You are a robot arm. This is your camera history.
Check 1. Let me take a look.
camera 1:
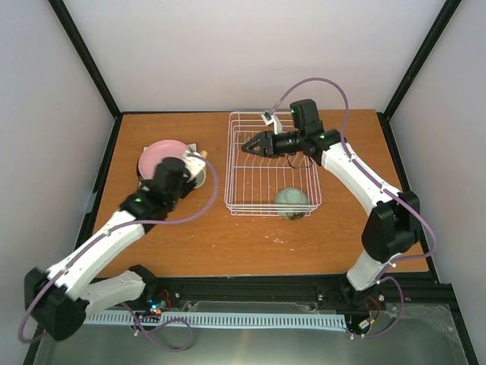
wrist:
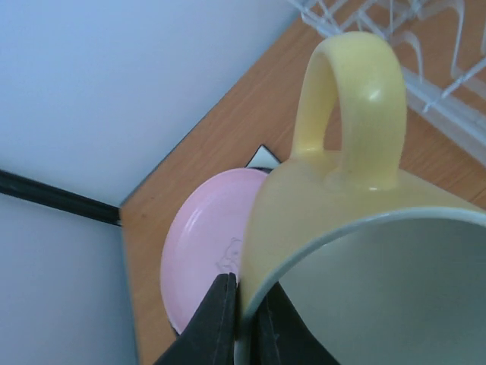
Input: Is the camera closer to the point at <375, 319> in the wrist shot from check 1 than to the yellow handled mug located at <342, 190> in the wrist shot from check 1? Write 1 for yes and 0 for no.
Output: 0
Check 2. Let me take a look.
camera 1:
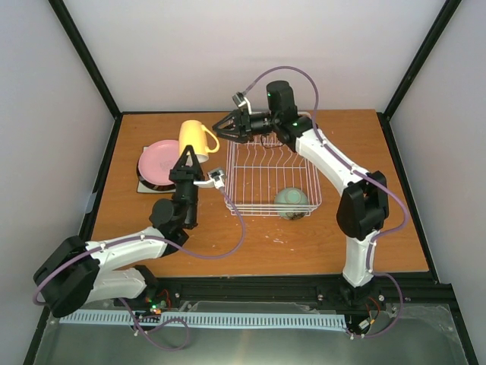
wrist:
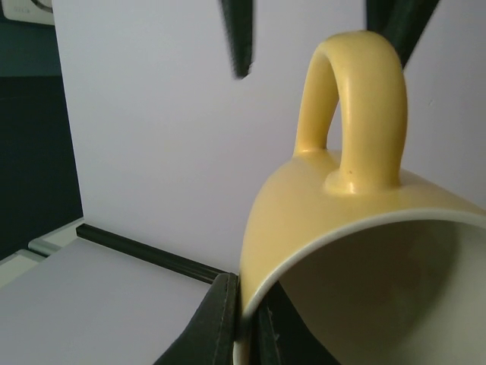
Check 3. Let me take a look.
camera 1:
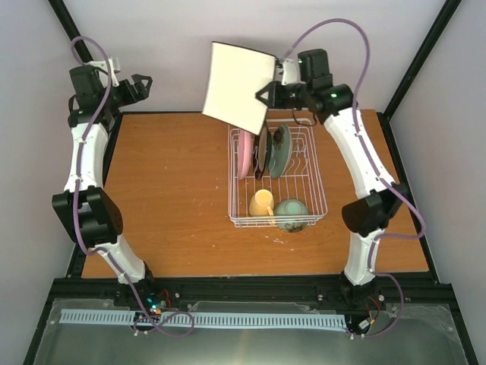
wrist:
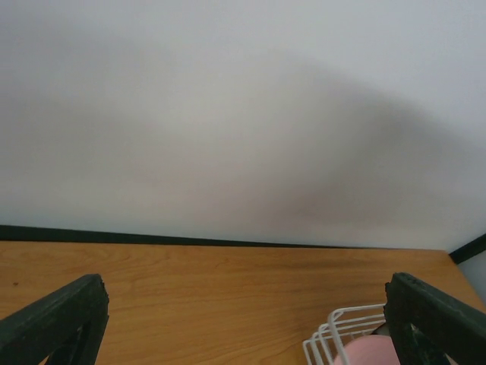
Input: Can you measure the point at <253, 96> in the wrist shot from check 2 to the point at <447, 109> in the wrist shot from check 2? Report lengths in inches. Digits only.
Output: 12.0
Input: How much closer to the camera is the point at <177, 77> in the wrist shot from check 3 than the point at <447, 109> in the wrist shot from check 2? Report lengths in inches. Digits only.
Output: 5.8
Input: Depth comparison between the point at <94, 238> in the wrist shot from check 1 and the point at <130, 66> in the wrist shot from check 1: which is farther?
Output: point at <94, 238> in the wrist shot from check 1
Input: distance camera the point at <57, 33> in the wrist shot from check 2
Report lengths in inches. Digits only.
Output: 23.7
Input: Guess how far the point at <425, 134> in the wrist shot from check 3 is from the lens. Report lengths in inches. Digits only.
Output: 17.3
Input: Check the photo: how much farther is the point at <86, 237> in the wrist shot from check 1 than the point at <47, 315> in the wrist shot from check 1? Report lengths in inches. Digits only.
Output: 5.6
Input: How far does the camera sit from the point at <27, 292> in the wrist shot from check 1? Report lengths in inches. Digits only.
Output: 17.2
